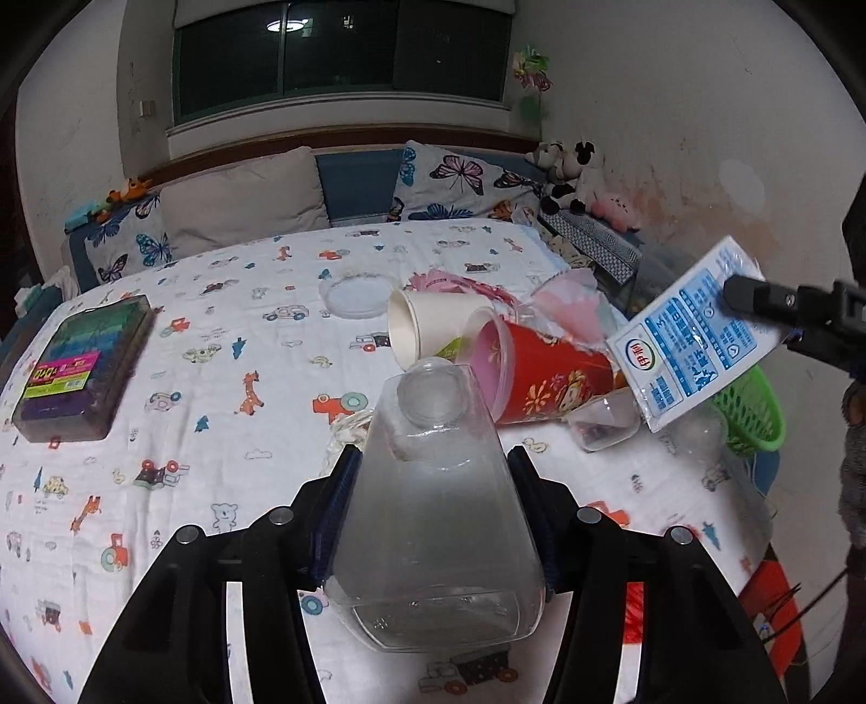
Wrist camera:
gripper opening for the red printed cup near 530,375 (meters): 0.066
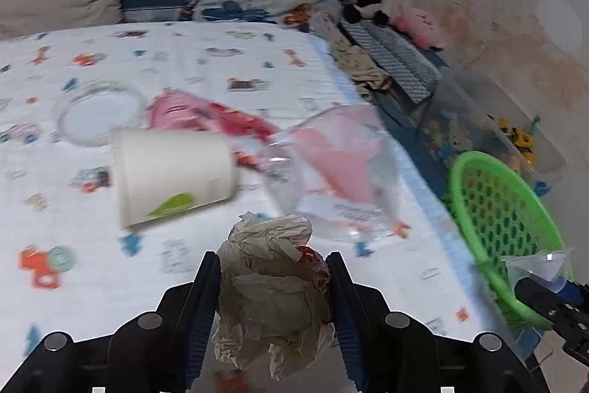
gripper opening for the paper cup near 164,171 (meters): 0.057
